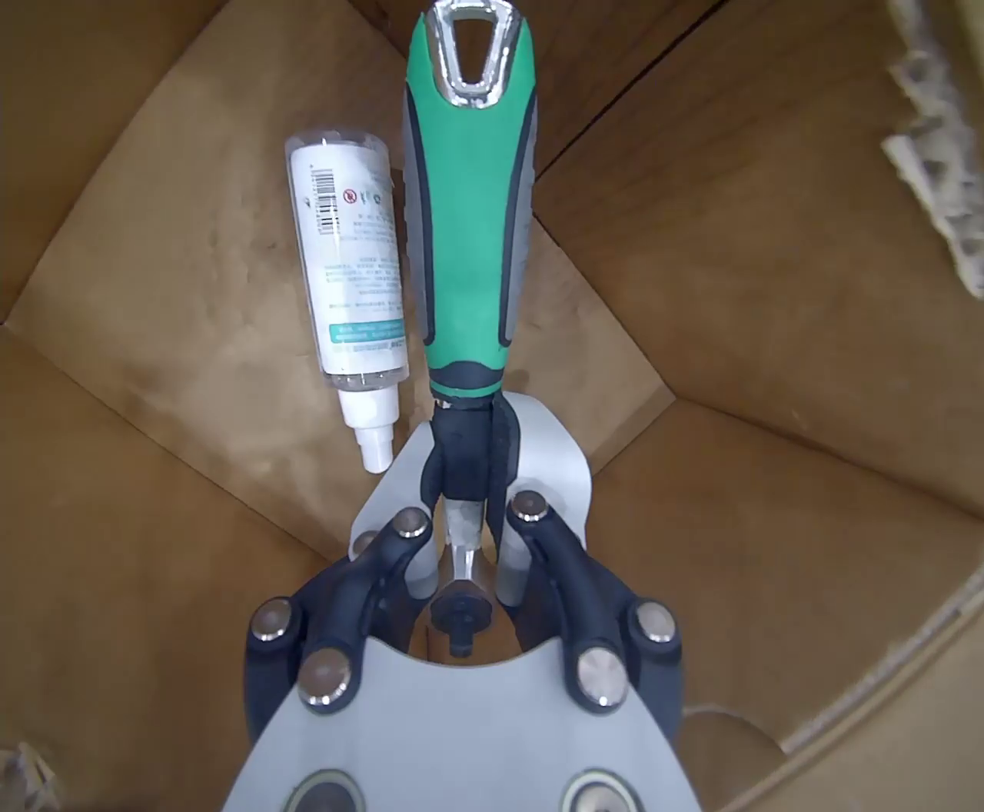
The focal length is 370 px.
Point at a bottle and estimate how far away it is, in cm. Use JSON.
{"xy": [351, 254], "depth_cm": 14.8}
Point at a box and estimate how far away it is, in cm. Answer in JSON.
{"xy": [770, 254], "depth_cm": 10.4}
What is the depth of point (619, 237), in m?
0.156
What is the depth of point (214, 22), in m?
0.140
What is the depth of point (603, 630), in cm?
6.6
